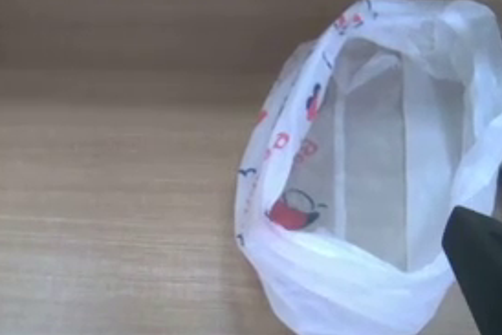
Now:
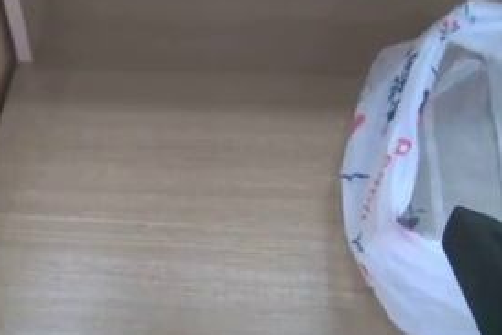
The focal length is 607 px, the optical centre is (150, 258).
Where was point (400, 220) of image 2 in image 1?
[272, 214]
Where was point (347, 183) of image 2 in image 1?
[242, 178]
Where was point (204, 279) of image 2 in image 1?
[98, 274]
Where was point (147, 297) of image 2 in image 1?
[40, 292]
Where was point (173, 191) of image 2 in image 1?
[77, 187]
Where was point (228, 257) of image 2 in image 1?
[124, 252]
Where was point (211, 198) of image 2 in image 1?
[114, 194]
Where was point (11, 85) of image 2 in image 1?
out of view
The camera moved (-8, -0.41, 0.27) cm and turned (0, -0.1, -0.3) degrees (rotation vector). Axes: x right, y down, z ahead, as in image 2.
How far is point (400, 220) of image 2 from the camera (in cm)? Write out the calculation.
In image 1: (272, 214)
Lens distortion: small
With the camera's turn undone = (272, 214) rotated by (0, 0.1, 0.3) degrees = (273, 215)
Shift in x = 273 - 400 = -127 px
Pixels from centre = 273 - 150 = 123 px
Depth = (focal length * move right - pixels from centre * move ahead) / shift = (607 * (-8) - 123 * 0.27) / (-127) = (-4856 - 33.21) / (-127) = -4889.21 / (-127) = 38.5 cm
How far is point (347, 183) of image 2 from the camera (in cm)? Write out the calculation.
In image 1: (242, 178)
Lens distortion: small
With the camera's turn undone = (242, 178) rotated by (0, 0.1, 0.3) degrees = (244, 178)
Shift in x = 244 - 347 = -103 px
Pixels from centre = 244 - 150 = 94 px
Depth = (focal length * move right - pixels from centre * move ahead) / shift = (607 * (-8) - 94 * 0.27) / (-103) = (-4856 - 25.38) / (-103) = -4881.38 / (-103) = 47.4 cm
